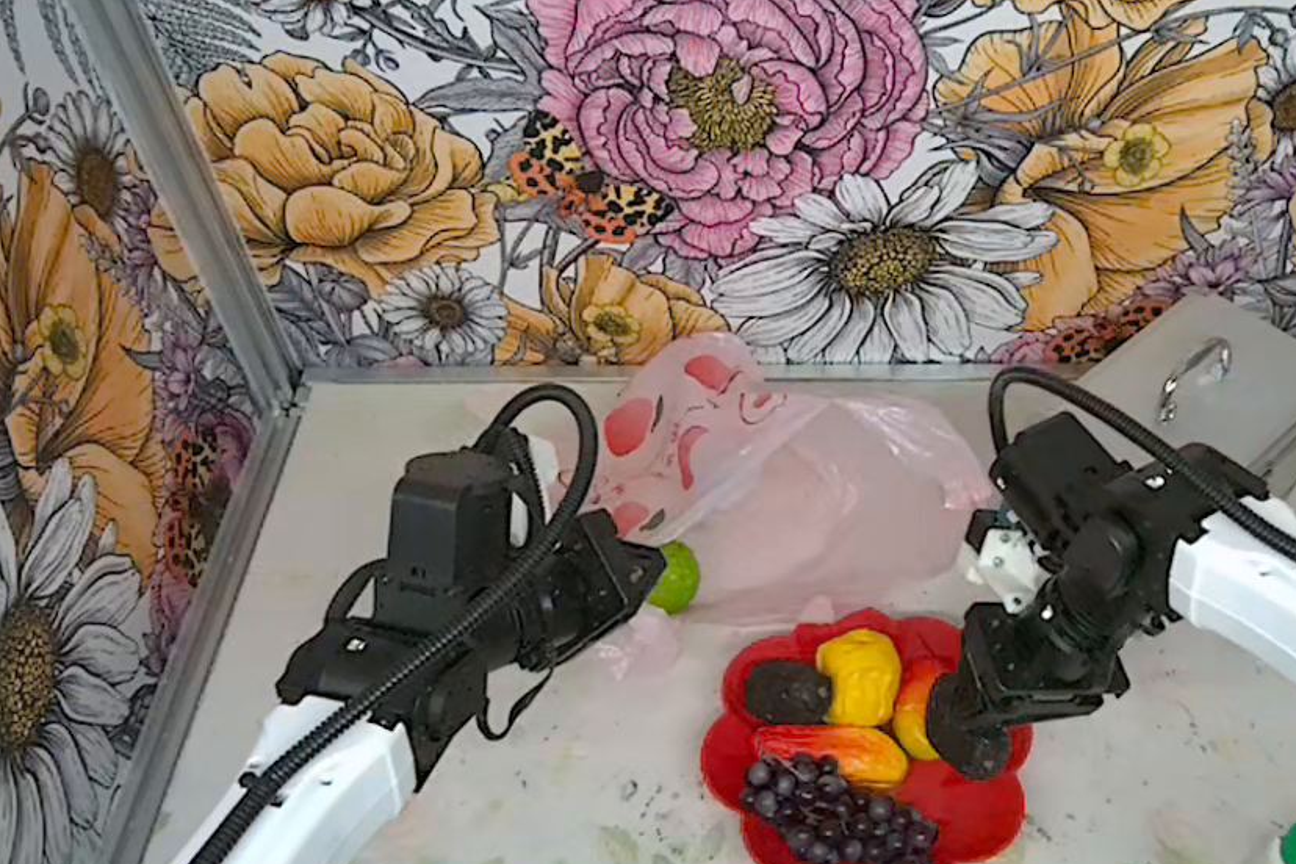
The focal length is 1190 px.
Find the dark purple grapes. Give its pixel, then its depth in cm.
(824, 816), 87.6 cm
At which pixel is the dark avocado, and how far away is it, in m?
(784, 694), 0.909 m
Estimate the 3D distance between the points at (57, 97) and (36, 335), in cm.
19.1
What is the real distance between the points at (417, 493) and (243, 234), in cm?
69.5
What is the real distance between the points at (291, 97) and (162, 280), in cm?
20.5
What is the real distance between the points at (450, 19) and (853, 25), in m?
0.338
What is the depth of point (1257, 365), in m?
1.028
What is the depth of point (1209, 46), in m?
1.015
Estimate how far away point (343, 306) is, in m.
1.232
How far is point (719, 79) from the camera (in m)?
1.038
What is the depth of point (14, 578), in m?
0.864
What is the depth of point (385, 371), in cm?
129.5
